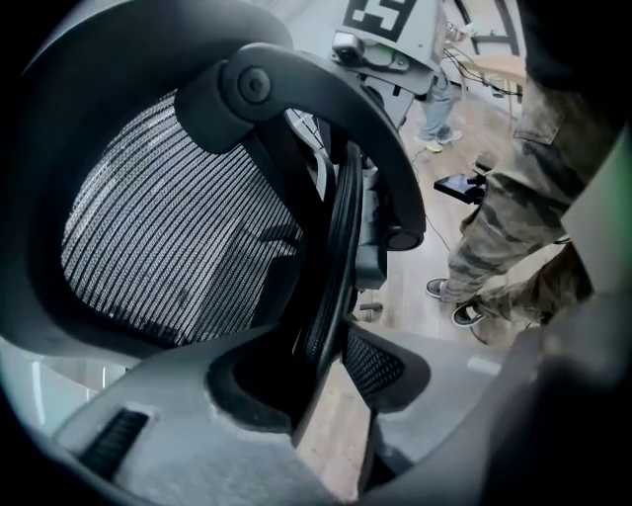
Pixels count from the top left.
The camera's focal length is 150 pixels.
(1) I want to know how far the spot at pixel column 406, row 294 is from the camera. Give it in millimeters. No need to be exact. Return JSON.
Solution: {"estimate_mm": 779}
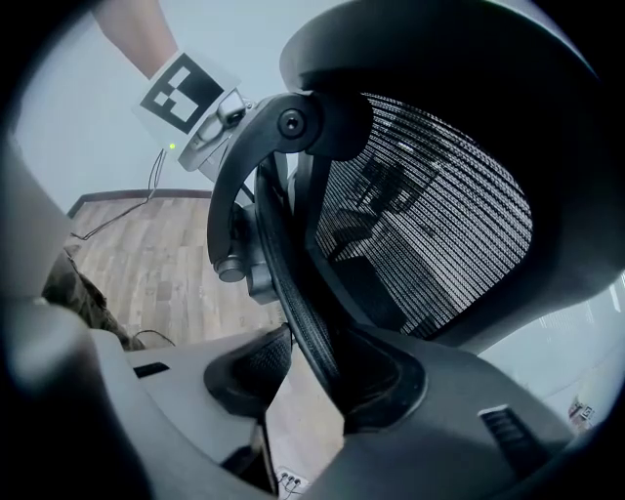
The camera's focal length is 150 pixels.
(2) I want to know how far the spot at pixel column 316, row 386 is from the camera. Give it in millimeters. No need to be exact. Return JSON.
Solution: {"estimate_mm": 660}
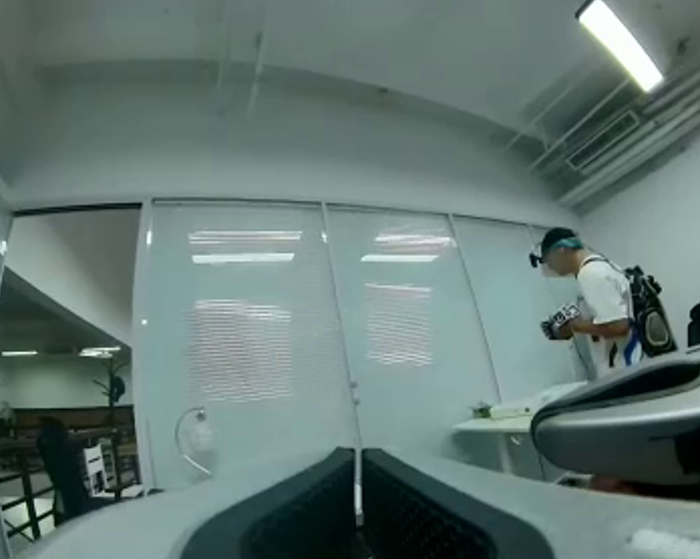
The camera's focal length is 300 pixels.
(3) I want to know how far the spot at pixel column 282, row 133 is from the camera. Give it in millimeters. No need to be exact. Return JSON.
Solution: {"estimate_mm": 1998}
